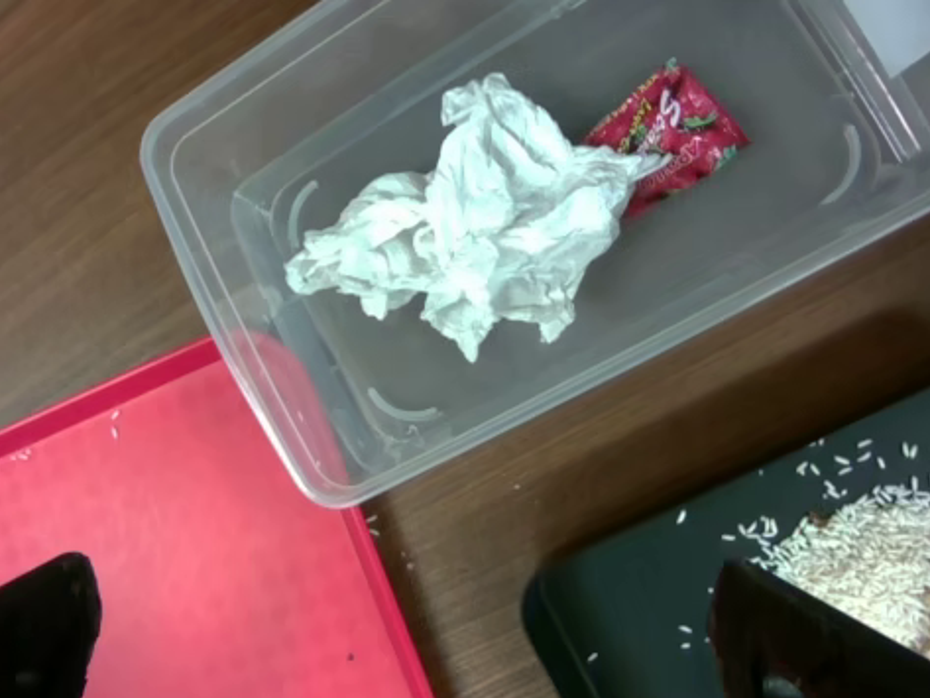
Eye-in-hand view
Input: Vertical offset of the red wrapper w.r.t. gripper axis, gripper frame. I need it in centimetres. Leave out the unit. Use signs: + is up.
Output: 4.5
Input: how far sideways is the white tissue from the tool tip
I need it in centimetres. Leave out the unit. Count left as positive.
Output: -3.5
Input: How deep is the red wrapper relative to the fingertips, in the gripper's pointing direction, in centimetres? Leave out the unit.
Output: 25.5
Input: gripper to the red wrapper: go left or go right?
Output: right
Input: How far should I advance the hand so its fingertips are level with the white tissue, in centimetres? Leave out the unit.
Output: 22.9
